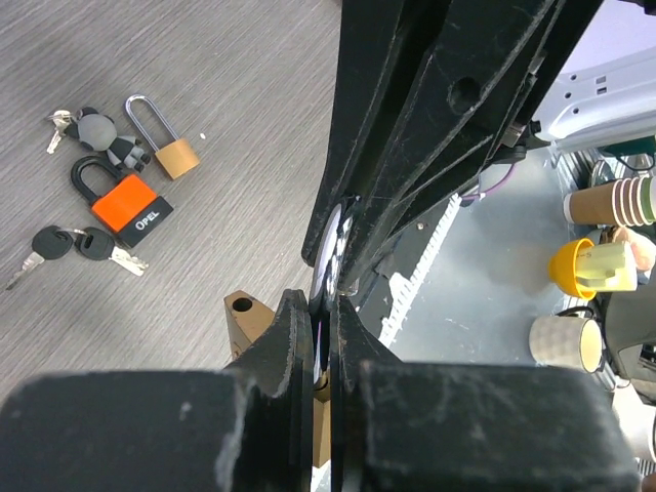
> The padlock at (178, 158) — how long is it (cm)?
Approximately 7.4 centimetres
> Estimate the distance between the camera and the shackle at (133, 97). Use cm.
Approximately 32.8 centimetres
